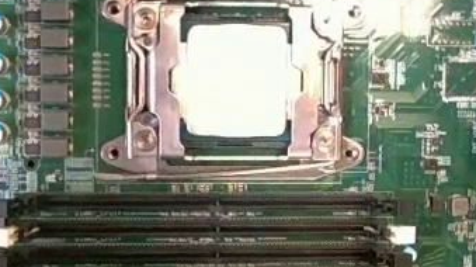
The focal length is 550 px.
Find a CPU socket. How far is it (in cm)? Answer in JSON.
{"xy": [233, 65], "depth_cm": 20.9}
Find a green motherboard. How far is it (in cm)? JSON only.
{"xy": [452, 45], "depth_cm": 21.9}
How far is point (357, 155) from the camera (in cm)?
21.9
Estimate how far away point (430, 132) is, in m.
0.220
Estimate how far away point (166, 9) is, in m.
0.208
